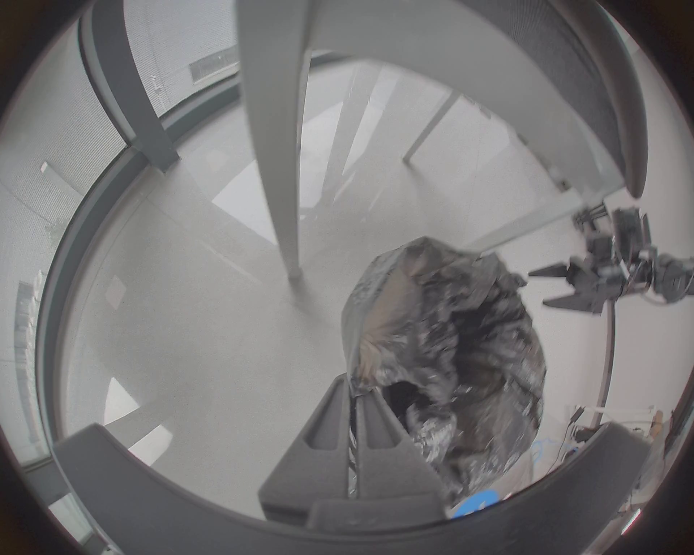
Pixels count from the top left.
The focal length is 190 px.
- How long would a straight line from point [188, 361] to point [277, 199] be? Answer in centimetres.
- 36.2 centimetres
- Tell me the distance from the viewpoint to point [277, 199]. Answer in centimetres.
- 12.8 centimetres
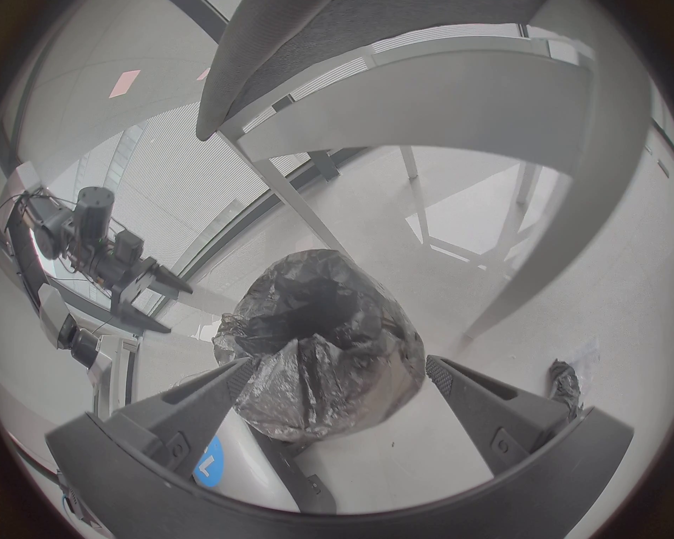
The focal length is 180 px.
- How long would a straight line from point [436, 301] to point [464, 170] be? Answer in centimetres.
- 42.1 centimetres
- Tell me the distance from the viewpoint to point [429, 335]. Answer in centimetres.
- 33.3 centimetres
